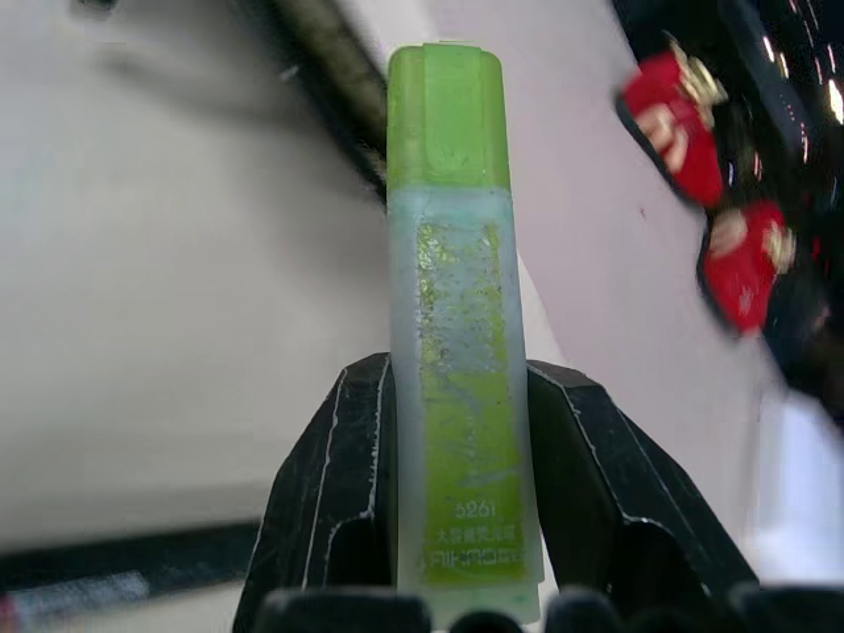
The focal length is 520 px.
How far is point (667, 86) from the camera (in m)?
0.497
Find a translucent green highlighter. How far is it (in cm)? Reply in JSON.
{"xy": [470, 547], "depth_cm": 8.1}
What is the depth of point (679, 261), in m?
0.523
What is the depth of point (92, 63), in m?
0.185
